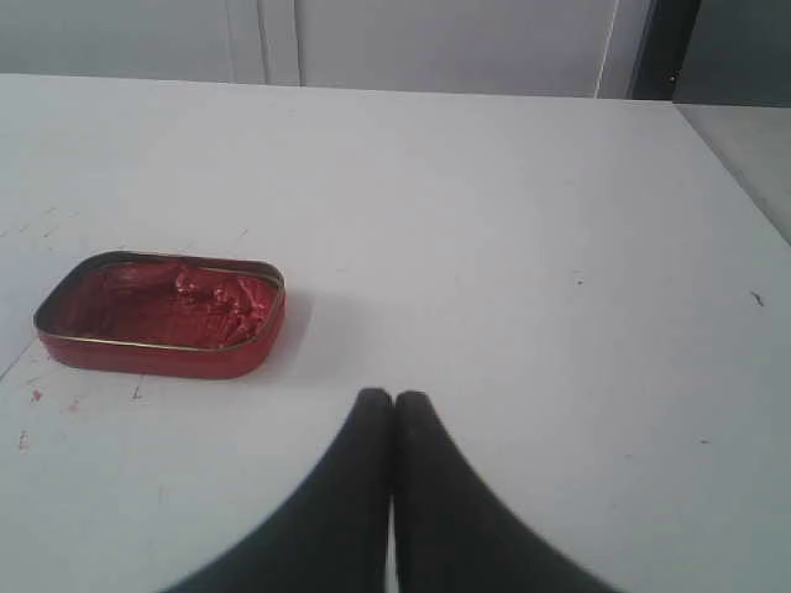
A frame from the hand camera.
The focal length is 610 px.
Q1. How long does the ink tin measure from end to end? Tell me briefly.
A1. The true length of the ink tin, not its pixel size, is 13.4 centimeters.

